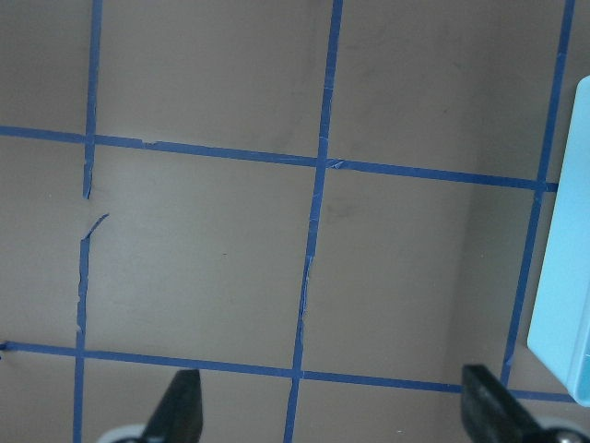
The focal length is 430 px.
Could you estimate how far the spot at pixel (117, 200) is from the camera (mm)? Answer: ~460 mm
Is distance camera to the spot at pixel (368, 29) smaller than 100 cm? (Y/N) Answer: Y
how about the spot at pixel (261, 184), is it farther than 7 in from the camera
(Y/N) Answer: Y
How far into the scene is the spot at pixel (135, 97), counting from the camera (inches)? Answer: ~17.5 in
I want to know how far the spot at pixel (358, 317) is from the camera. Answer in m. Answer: ~0.479 m
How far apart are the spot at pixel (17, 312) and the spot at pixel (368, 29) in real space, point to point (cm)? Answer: ~49.1 cm
